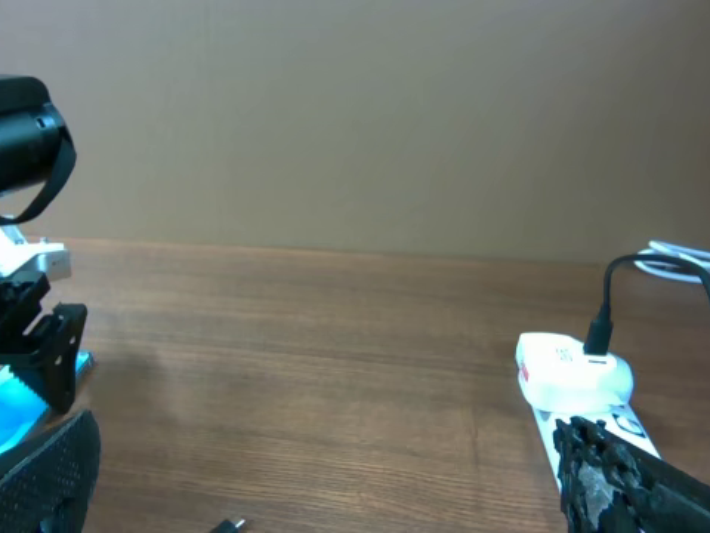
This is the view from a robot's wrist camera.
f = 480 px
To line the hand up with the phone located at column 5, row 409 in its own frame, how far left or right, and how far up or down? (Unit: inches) left 9.7, down 6.9
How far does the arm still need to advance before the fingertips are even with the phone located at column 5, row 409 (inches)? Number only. 8.2
